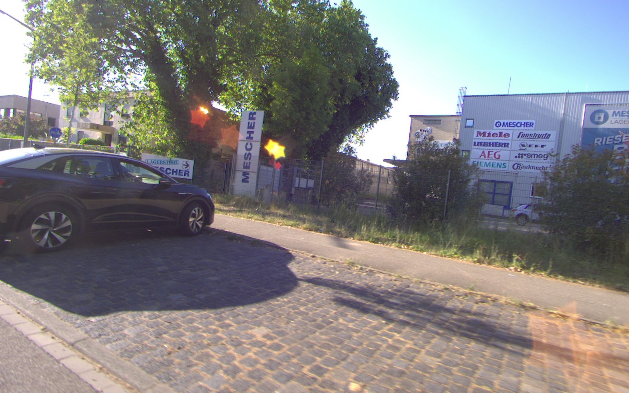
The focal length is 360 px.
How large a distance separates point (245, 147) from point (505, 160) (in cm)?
2898

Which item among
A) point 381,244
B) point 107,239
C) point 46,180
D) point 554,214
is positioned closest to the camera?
point 46,180

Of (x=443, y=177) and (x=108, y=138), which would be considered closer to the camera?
(x=443, y=177)

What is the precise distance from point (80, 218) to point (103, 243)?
858 mm

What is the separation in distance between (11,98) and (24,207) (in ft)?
175

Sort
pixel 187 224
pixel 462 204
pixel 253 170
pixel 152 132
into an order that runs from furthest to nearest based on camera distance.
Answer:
pixel 152 132 → pixel 253 170 → pixel 462 204 → pixel 187 224

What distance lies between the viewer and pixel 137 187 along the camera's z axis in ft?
22.4

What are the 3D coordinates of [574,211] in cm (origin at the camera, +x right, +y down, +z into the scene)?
(748, 41, 996)

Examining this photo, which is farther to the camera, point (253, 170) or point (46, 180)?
point (253, 170)

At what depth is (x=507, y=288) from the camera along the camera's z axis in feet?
19.5

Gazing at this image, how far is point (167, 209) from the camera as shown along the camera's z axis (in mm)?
7453

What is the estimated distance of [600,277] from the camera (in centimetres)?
715

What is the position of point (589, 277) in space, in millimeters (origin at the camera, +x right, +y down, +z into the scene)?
(5648, 1605, 7082)

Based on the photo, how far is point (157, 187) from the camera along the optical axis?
23.7 feet

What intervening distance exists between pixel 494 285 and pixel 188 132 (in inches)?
904

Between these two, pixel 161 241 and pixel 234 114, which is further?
pixel 234 114

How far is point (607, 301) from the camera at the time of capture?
225 inches

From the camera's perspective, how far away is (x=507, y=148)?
35.2 meters

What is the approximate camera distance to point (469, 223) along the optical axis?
1123 cm

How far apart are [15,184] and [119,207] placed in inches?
60.4

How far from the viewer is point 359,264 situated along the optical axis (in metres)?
6.55

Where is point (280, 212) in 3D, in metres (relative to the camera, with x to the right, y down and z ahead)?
(-1.31, 0.59, 14.01)

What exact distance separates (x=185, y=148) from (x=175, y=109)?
2.55 metres
